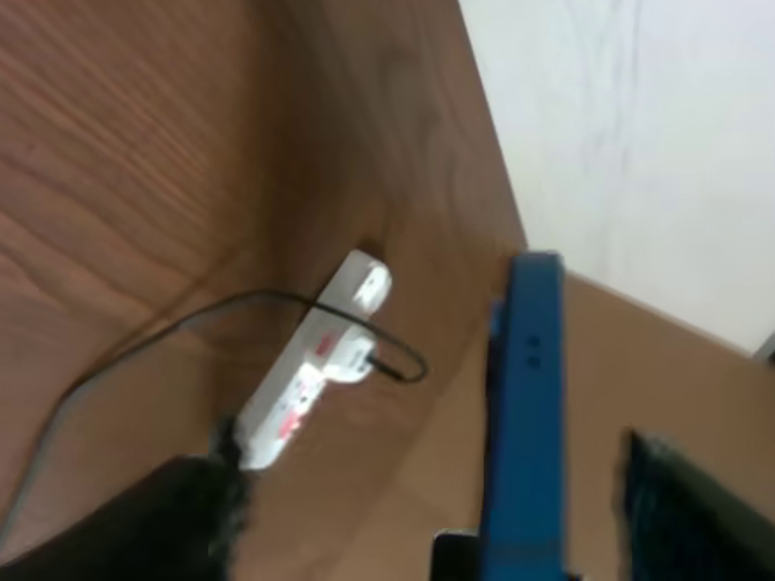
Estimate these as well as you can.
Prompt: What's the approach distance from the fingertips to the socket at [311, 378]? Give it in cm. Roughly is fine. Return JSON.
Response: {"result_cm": 33}

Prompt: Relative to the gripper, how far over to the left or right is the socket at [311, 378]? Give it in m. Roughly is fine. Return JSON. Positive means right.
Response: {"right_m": -0.11}

